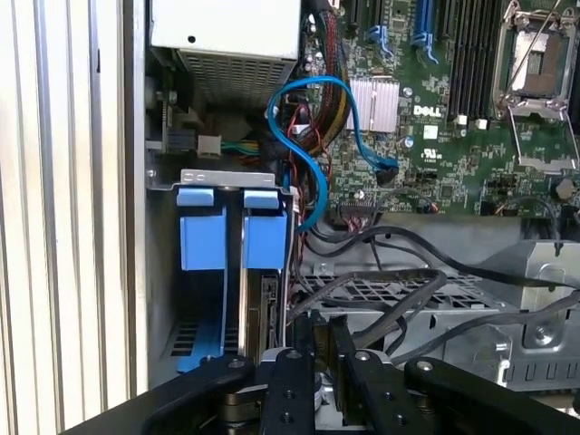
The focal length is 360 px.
In this image, the depth of the disk at (269,313) is roughly 190 millimetres.
Between the motherboard at (453,136) and the spot at pixel (202,193), the more distant from the lens is the motherboard at (453,136).
The spot at pixel (211,134) is more remote from the camera than the spot at pixel (252,402) by 192 millimetres.
Along the camera's viewing axis, the spot at pixel (277,301) is 190 millimetres out.
The z-distance from the camera to the spot at pixel (260,29) is 153 millimetres.
The camera sees the spot at pixel (257,127) at a depth of 272 millimetres.
From the lens, the spot at pixel (565,360) is about 289 millimetres away.
